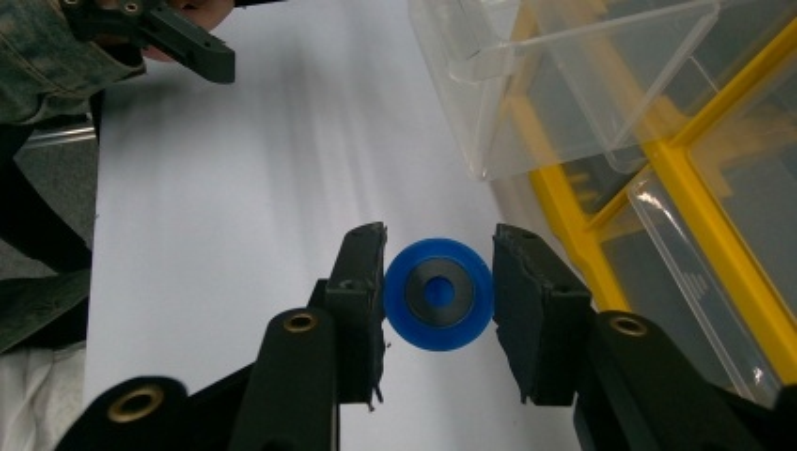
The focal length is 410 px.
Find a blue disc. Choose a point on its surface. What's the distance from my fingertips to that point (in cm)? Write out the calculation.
Where the fingertips would meet: at (430, 249), depth ≈ 11.2 cm
Blue disc: at (438, 279), depth ≈ 8.9 cm
Ahead = object depth - fingertip depth = 8.9 - 11.2 = -2.3 cm
Right of the fingertips ≈ 0.0 cm
Down from the fingertips ≈ 0.5 cm
Total distance = sqrt(ahead^2 + right^2 + down^2) = sqrt((-2.3)^2 + 0.0^2 + 0.5^2) = 2.4 cm
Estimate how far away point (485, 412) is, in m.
0.253
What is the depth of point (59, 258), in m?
0.467
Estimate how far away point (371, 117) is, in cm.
34.6
